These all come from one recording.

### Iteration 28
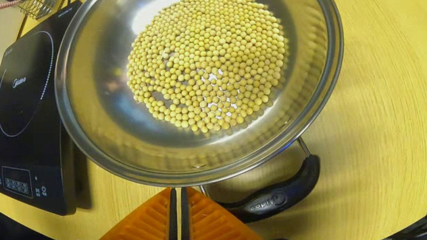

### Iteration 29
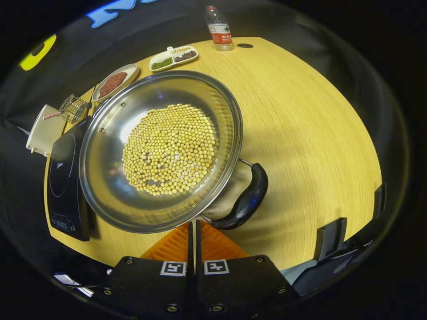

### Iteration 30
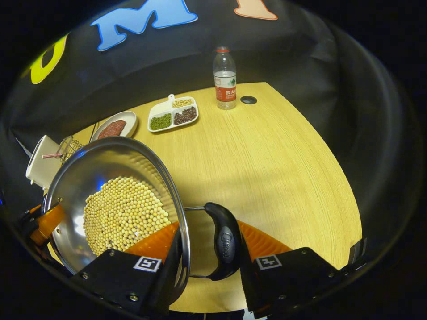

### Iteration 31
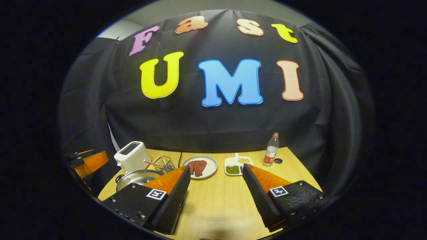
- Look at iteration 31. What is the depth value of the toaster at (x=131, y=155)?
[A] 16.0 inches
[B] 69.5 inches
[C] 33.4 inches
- A
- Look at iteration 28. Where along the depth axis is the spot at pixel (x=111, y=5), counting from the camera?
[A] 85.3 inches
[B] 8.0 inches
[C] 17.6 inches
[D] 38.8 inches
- B
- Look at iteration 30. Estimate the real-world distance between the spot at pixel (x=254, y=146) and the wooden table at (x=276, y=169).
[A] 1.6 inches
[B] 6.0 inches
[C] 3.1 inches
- C
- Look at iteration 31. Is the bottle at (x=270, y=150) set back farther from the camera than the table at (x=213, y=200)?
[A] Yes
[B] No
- A
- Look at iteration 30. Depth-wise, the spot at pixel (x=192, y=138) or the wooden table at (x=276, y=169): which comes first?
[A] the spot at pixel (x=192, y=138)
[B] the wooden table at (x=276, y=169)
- B
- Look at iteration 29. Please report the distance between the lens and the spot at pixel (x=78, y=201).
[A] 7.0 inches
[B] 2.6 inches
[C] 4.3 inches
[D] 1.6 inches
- A
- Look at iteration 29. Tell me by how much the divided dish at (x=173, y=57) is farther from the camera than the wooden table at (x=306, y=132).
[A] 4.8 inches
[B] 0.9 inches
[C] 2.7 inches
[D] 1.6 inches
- A
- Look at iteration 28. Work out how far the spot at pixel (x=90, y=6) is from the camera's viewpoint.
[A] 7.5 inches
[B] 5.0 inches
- A
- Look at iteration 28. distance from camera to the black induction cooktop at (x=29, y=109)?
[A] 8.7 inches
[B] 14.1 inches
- A
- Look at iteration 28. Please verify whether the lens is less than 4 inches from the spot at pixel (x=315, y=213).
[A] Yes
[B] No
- B
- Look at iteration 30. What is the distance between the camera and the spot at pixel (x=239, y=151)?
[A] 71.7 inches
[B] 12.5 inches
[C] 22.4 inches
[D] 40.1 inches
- B
